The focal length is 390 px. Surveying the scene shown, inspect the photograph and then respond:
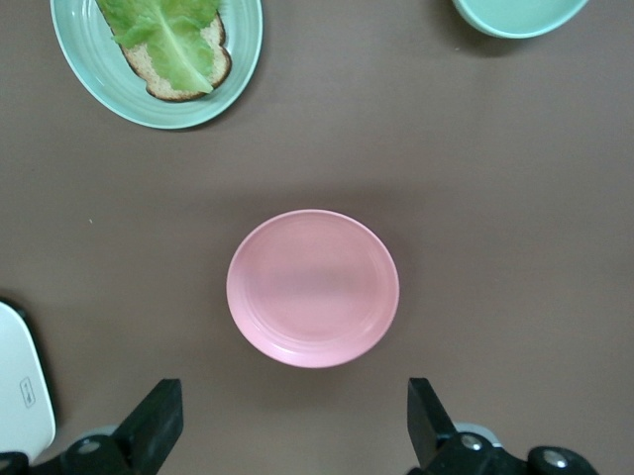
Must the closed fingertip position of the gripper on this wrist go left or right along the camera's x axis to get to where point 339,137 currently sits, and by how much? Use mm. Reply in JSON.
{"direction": "right", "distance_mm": 31}

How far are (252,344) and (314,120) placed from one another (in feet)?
0.939

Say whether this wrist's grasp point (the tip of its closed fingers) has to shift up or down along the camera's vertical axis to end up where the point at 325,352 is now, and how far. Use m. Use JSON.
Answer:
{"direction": "down", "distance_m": 0.076}

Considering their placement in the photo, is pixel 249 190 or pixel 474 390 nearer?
pixel 249 190

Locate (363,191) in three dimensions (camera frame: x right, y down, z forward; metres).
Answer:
(0.048, -0.057, 0.432)

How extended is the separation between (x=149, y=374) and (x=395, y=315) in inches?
13.10

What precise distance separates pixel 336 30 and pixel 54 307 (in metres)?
0.467

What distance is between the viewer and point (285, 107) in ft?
1.333

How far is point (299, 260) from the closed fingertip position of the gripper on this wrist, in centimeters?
29.4

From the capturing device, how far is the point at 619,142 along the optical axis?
16.27 inches

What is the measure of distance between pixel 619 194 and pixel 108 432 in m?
0.718

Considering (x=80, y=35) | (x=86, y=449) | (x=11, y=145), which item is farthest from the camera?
(x=11, y=145)

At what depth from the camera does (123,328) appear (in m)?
0.485

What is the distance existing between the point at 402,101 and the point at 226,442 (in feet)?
1.648

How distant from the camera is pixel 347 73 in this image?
39.6cm

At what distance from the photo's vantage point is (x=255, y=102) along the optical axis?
40.5cm

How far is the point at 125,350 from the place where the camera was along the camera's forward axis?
49.5 centimetres

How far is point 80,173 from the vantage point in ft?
1.406

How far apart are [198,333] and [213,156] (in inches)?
8.82

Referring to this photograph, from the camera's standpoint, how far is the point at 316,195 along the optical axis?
434 mm

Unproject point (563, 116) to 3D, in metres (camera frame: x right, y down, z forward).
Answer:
(0.259, -0.134, 0.406)

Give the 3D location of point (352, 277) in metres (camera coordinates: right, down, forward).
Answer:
(0.038, 0.043, 0.460)

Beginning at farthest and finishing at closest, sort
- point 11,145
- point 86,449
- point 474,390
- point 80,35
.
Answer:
1. point 474,390
2. point 11,145
3. point 80,35
4. point 86,449

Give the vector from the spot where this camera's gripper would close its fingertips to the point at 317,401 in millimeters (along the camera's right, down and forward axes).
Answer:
(7, 153, 351)

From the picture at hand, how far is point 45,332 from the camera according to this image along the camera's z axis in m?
0.488
